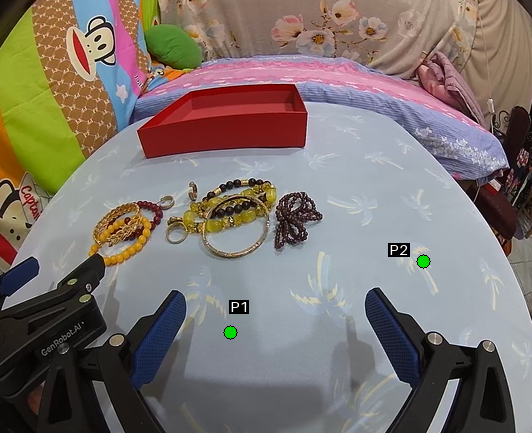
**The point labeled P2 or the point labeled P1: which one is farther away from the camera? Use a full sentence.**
Looking at the point labeled P2 and the point labeled P1, the one further back is the point labeled P2.

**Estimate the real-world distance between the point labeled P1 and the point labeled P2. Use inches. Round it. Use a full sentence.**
The distance from the point labeled P1 to the point labeled P2 is 6 in.

